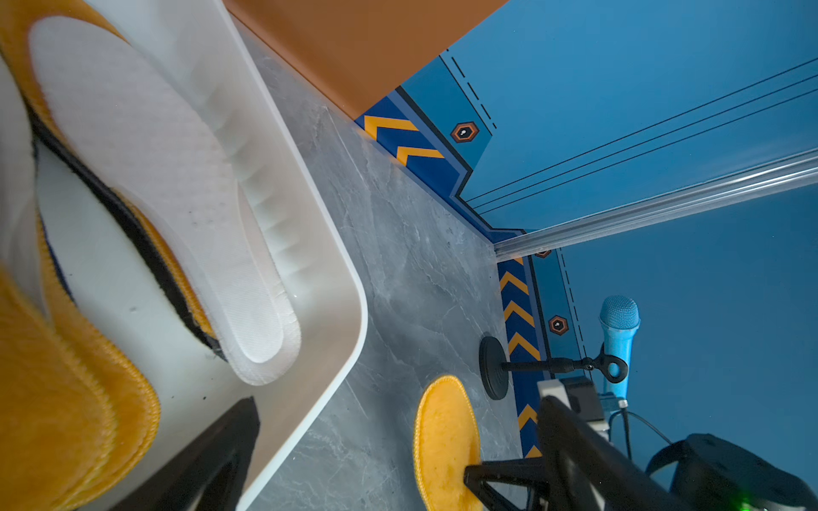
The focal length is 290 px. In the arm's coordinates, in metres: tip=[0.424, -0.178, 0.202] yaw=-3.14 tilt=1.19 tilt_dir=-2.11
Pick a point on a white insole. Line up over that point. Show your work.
White insole: pixel (155, 177)
Spot straight below the gripper: (190, 406)
Offset right in the image ≈ -0.067 m
Offset up in the image ≈ 0.122 m
Image right, in the arm's axes = (cos(yaw), sin(yaw)) = (cos(-3.14), sin(-3.14)) = (-1.000, -0.002)
Image up, in the arm's axes = (-sin(yaw), cos(yaw)) = (0.002, -1.000)
Move = offset right * image right + offset up * image up = -0.067 * (-1.000, -0.002) + 0.122 * (0.002, -1.000) = (0.067, -0.122) m
New position = tip + move = (0.424, -0.178) + (0.067, -0.122) = (0.491, -0.300) m
Distance to move = sqrt(0.067^2 + (-0.122)^2) = 0.139 m
Lined up to begin with (within 0.02 m)? 0.139 >= 0.02, so no
